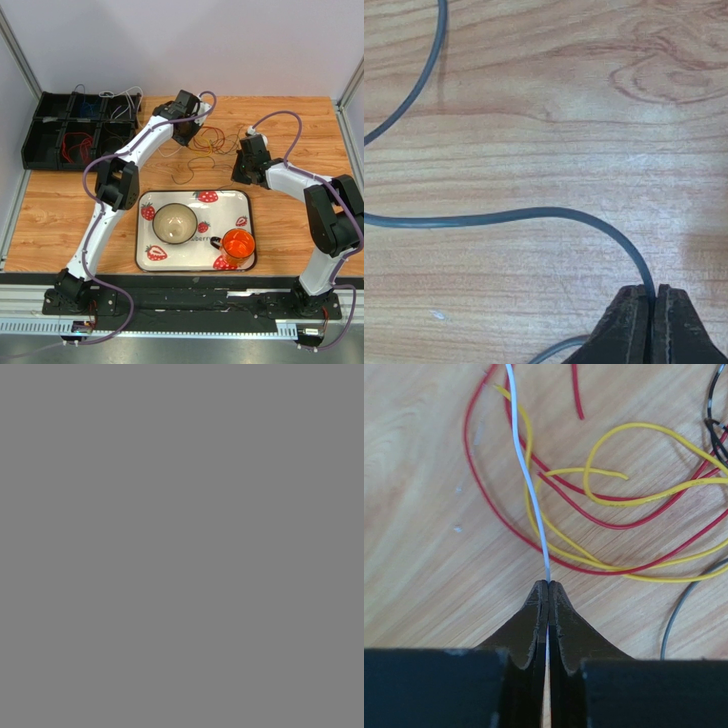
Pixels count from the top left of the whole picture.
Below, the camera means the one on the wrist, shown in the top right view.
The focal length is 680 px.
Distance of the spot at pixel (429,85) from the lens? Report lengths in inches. about 7.4 in
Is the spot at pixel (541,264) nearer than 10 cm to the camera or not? no
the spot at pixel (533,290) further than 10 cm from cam yes
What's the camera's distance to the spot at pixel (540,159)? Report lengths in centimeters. about 17.8 cm
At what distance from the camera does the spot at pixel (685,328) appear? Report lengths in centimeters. about 10.9 cm
